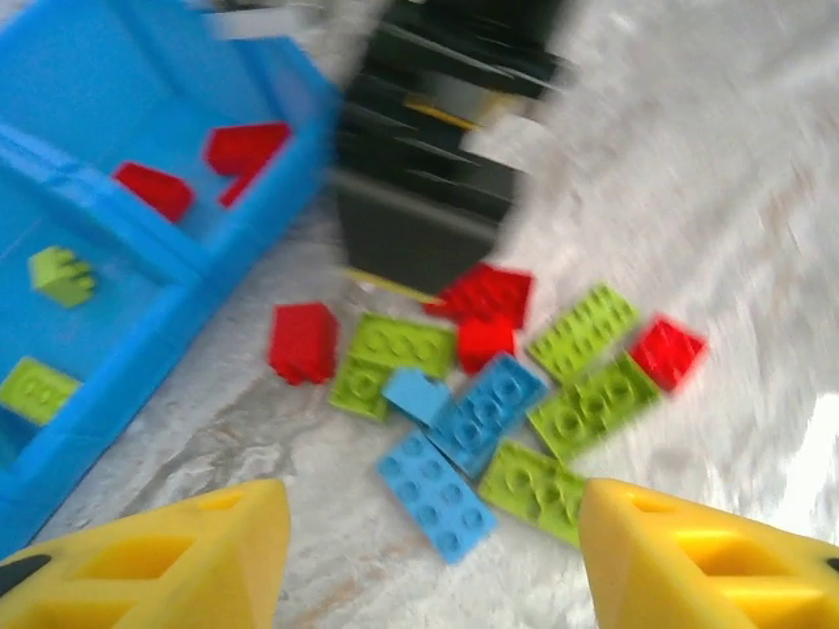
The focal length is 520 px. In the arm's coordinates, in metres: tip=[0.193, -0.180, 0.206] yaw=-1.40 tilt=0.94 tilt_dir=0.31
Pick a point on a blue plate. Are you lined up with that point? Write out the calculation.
Blue plate: at (439, 495)
Going straight down, the gripper lands at: (504, 558)
Gap right in the image ≈ -0.030 m
Gap up in the image ≈ 0.028 m
Image right, in the arm's axes = (cos(yaw), sin(yaw)) = (cos(-1.40), sin(-1.40)) = (0.170, -0.985)
Image up, in the arm's axes = (-sin(yaw), cos(yaw)) = (0.985, 0.170)
Move = gap right × image right + gap up × image up = -0.030 × (0.170, -0.985) + 0.028 × (0.985, 0.170) = (0.022, 0.034) m
Target = tip + move = (0.193, -0.180) + (0.022, 0.034) = (0.215, -0.146) m
Length of the move = √(0.022² + 0.034²) = 0.040 m
Lined up (within 0.02 m)? 0.040 ≥ 0.02, so no
